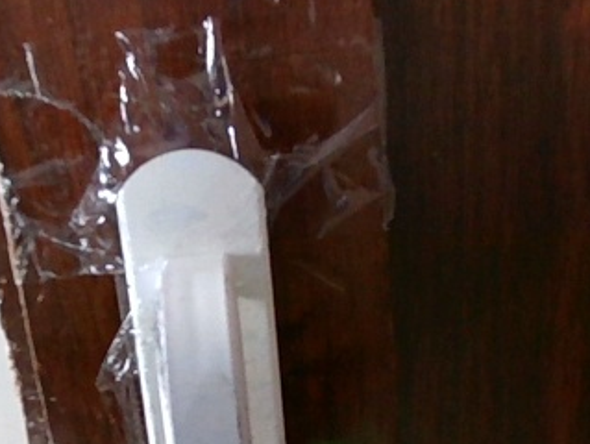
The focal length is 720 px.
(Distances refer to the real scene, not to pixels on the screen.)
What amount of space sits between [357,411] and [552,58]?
93mm

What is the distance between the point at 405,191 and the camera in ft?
0.578

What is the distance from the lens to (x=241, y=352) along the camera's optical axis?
129mm

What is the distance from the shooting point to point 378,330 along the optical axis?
0.515 feet

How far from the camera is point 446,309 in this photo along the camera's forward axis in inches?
7.18

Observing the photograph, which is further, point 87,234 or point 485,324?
point 485,324

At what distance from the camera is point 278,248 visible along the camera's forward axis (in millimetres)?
153

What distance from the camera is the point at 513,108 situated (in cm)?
17.4

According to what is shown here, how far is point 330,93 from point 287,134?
0.46 inches

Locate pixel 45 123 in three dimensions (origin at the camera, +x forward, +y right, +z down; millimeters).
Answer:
(146, -50, -20)

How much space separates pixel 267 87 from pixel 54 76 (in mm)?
42

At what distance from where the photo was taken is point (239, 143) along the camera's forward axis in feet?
0.489

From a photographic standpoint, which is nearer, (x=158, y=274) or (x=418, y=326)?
(x=158, y=274)

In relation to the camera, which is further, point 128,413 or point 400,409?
point 400,409

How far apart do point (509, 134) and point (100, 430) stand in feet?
0.387

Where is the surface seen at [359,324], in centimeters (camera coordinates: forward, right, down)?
(15.7, 1.4, 2.3)

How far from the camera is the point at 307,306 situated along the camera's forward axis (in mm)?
155

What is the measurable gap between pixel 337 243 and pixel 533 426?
8.4 centimetres

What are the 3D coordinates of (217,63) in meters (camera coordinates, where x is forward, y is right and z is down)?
(0.146, -0.015, -0.031)

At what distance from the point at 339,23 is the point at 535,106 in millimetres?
57

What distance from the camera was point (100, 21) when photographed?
14.4cm
